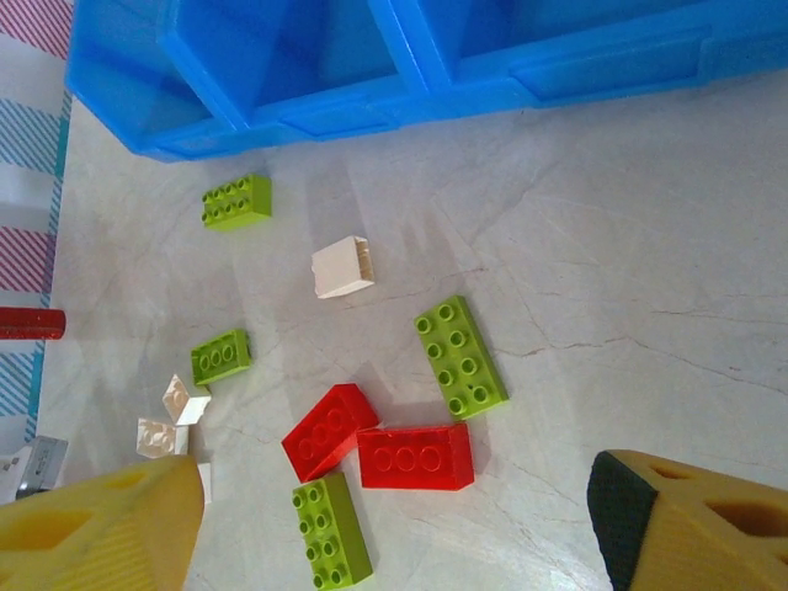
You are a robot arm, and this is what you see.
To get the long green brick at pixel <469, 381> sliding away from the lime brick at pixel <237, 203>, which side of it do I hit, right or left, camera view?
Left.

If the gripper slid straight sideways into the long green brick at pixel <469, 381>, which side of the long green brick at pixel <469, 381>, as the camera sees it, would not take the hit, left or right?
Right.

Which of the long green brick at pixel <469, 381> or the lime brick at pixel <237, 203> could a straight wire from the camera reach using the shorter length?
The long green brick.

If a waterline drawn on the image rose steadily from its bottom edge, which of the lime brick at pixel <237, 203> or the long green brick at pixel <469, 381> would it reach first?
The long green brick.

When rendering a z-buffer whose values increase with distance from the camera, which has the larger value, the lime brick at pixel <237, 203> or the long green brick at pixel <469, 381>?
The lime brick.

